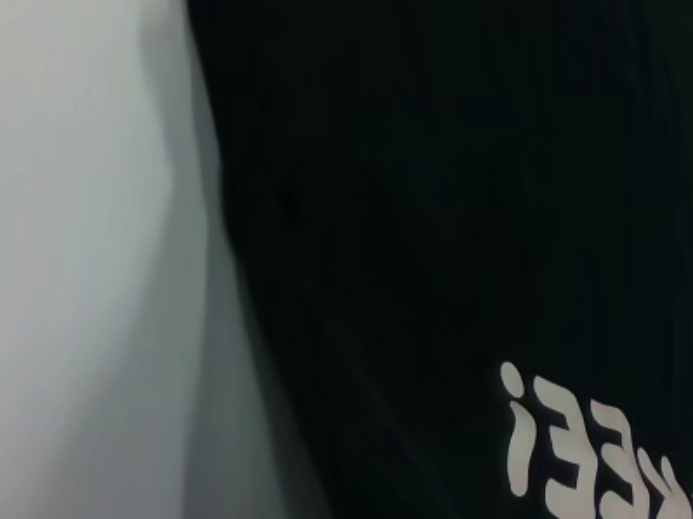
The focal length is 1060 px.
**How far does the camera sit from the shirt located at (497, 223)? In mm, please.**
402

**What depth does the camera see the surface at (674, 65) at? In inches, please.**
25.4

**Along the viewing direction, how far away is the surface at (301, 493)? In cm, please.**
27.1

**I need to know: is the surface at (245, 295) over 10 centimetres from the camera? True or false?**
true

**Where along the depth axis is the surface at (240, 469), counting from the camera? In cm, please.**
25.6

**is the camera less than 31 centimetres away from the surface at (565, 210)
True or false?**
false

